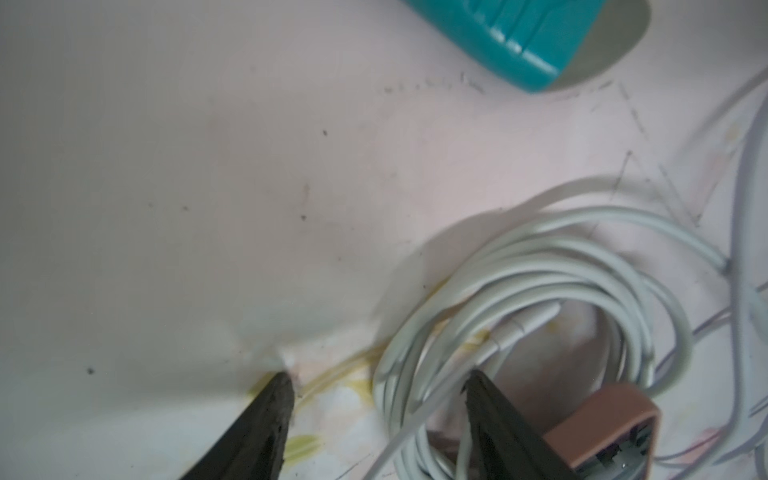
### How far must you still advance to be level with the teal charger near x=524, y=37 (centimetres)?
1.4 centimetres from the fingertips.

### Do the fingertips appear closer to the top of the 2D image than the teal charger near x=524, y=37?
No.

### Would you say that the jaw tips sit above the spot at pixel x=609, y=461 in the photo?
Yes.

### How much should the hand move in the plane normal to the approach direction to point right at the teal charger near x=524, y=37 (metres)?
You'd move 0.034 metres to the right and 0.098 metres up.

